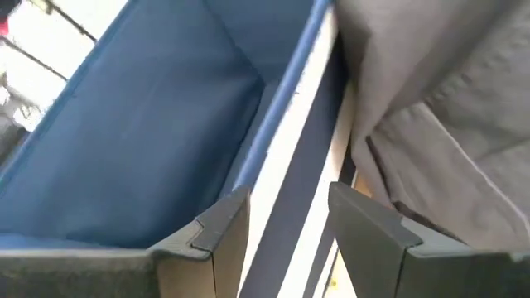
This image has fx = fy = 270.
Distance the end effector must still advance to draw level with the bin @ <124, 141> (centimeters)? A rough figure will do. Format: JSON
Answer:
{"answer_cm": 22}
Estimate the left/right move needed to align the gripper with the bin @ <124, 141>. (Unit: centimeters) A rough figure will do. Format: JSON Positive means right.
Answer:
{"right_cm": -19}
